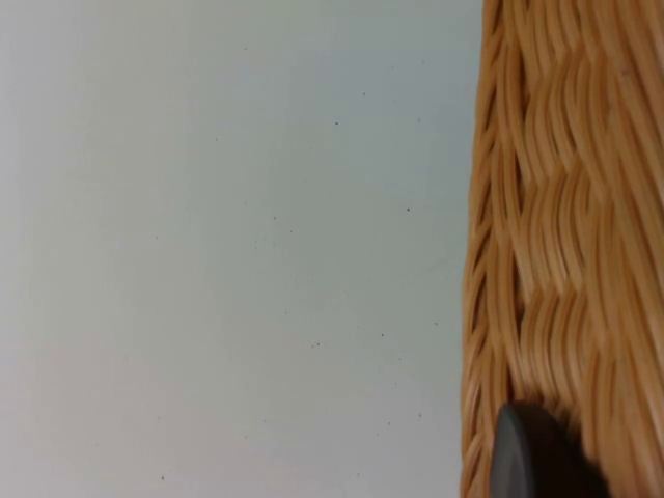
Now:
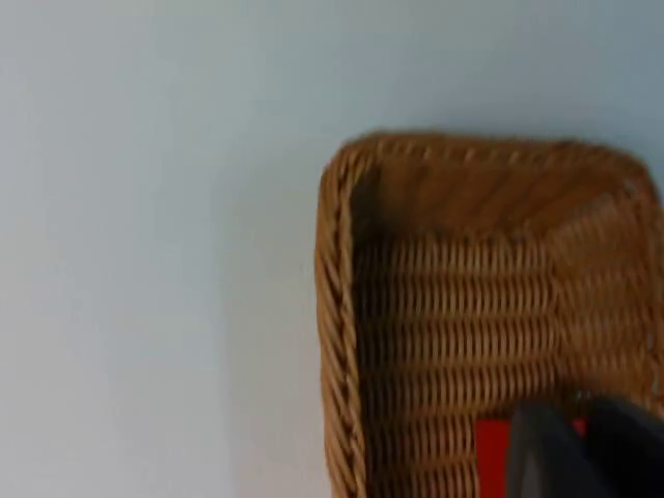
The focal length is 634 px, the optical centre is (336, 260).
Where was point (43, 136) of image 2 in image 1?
out of view
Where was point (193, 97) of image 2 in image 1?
out of view
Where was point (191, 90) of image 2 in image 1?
out of view
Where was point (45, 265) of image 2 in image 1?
[68, 103]
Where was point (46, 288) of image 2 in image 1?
[68, 127]
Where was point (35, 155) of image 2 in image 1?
out of view
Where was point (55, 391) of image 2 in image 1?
[73, 230]
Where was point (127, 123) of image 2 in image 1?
out of view
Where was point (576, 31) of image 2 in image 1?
out of view
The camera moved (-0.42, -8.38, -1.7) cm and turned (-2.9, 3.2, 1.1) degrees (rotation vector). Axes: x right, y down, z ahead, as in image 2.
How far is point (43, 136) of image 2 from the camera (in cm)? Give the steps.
Match in image 1: out of view, so can't triangulate
Depth ~ 29.5 cm
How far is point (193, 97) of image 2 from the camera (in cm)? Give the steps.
Match in image 1: out of view, so can't triangulate
Depth ~ 32.0 cm
